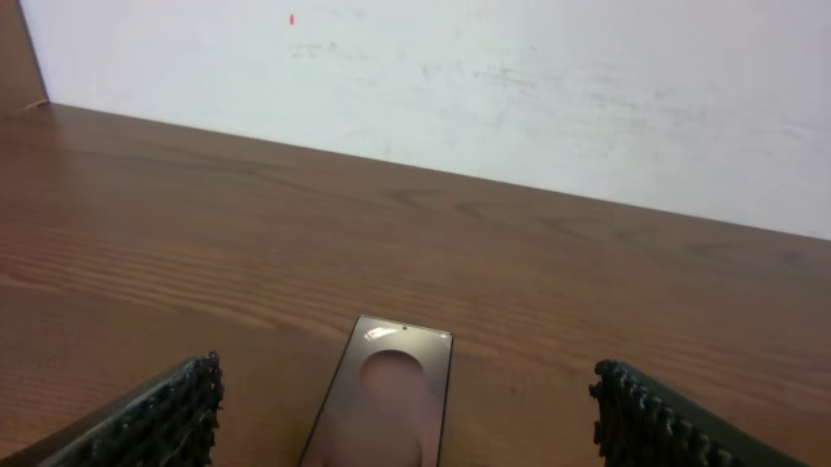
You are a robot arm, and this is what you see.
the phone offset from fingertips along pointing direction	0.12 m.
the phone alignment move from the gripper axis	Left: 0.02 m; down: 0.15 m.
